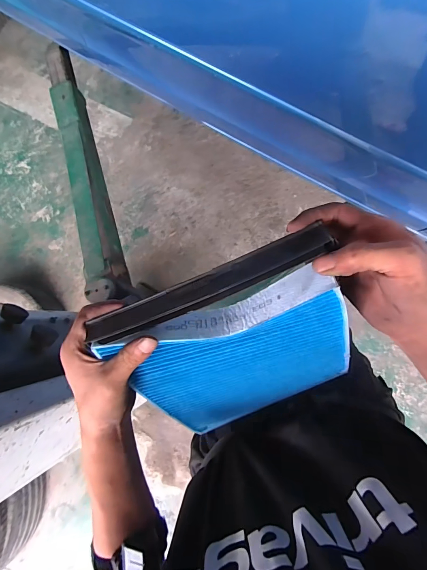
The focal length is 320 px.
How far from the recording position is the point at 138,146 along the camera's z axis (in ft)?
5.136

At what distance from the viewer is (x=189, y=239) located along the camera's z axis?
1.505 meters

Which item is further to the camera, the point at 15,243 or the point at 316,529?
the point at 15,243

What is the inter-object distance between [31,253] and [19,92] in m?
0.867

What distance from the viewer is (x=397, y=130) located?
988mm

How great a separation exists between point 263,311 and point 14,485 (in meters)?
0.483

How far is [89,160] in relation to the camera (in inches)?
44.38

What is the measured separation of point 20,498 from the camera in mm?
1341

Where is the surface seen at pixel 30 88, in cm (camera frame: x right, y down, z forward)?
(-95.3, -102.7, 168.1)

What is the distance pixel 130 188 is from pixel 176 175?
227 mm

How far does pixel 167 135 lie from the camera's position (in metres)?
1.545

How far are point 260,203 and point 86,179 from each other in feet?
2.528

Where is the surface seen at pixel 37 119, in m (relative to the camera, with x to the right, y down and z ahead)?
(-0.908, -0.852, 1.658)

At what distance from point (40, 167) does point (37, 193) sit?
0.143 meters

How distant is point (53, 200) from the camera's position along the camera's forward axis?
1.623 m

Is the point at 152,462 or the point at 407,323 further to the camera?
the point at 152,462

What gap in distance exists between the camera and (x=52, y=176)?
1641mm

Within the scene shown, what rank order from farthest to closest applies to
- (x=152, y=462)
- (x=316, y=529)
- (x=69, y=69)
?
1. (x=152, y=462)
2. (x=69, y=69)
3. (x=316, y=529)

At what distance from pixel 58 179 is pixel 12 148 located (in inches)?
12.37

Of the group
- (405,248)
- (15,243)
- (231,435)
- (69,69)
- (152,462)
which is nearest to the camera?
(405,248)

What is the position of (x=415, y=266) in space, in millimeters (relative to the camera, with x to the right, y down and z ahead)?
(134, -12, 214)

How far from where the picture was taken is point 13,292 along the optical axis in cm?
139.5

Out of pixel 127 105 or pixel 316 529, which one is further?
pixel 127 105
